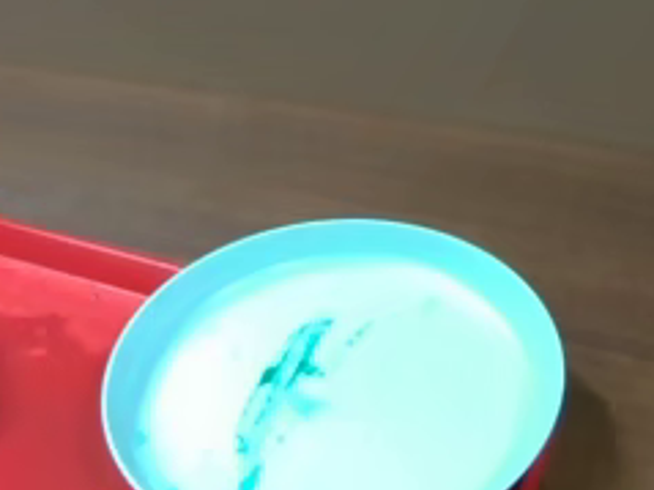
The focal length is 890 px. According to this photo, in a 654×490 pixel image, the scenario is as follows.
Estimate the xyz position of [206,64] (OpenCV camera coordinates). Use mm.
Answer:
(-95, -145, 701)

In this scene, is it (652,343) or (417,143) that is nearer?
(652,343)

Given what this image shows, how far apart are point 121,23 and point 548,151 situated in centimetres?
35.8

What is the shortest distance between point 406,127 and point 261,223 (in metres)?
0.166

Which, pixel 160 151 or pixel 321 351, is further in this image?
pixel 160 151

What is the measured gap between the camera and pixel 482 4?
0.590 meters

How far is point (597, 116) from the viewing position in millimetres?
598

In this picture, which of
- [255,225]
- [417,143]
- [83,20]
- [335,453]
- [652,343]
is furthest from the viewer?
[83,20]

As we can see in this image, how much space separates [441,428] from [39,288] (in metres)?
0.228

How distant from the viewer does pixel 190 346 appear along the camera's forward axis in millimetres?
400

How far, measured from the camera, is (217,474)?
34.7cm

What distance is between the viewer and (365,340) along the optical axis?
1.308 feet

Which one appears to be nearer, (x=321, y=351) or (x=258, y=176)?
(x=321, y=351)

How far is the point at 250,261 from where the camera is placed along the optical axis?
1.412 feet

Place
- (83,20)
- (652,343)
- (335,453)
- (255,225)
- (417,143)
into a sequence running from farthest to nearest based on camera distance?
1. (83,20)
2. (417,143)
3. (255,225)
4. (652,343)
5. (335,453)

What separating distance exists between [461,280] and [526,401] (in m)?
0.076

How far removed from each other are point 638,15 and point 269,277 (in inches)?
12.09

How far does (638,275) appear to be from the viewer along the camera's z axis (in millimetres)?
468

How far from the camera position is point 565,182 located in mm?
559

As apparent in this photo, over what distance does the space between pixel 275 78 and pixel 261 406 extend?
14.36 inches

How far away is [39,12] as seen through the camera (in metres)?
0.741

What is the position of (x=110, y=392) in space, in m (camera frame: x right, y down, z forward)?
(-0.086, 0.058, 0.365)

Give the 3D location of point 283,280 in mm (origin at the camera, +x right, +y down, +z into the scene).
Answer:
(-20, 16, 426)
